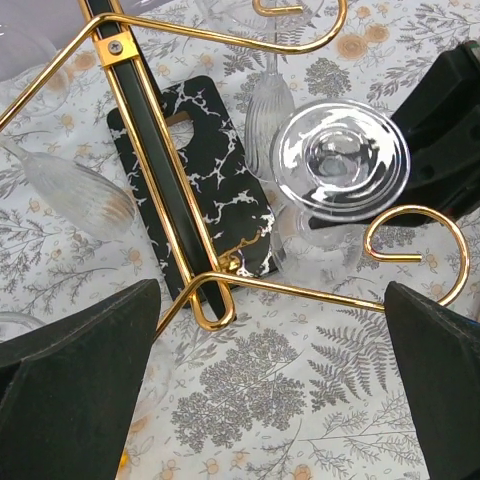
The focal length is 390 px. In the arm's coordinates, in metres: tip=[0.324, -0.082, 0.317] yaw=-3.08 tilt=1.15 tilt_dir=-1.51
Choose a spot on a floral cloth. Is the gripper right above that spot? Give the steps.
Floral cloth: pixel (291, 394)
Going straight down, the gripper lands at: (274, 330)
Gap right in the image: about 0.019 m
Gap up in the image: about -0.066 m
Image right, in the arm's axes = (cos(yaw), sin(yaw)) = (cos(-3.08), sin(-3.08)) = (-0.998, -0.062)
Image up, in the arm's axes = (-sin(yaw), cos(yaw)) = (0.062, -0.998)
Move = gap right * image right + gap up * image up = 0.019 * (-0.998, -0.062) + (-0.066) * (0.062, -0.998) = (-0.023, 0.065) m
New position = tip + move = (0.324, -0.082) + (-0.023, 0.065) = (0.301, -0.017) m
Length of the move = sqrt((-0.023)^2 + 0.065^2) = 0.069 m
Lined up (within 0.02 m)? 0.069 >= 0.02, so no
